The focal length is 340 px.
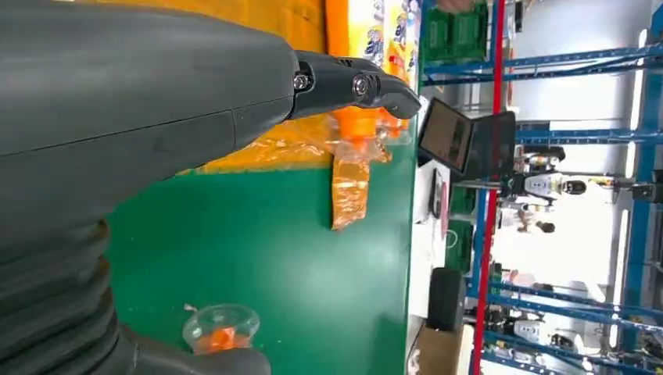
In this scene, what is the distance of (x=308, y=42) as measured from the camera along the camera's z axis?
1.381 ft

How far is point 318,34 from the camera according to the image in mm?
436

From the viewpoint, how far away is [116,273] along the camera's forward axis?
24.0 cm

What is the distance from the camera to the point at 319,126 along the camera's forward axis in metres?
0.45
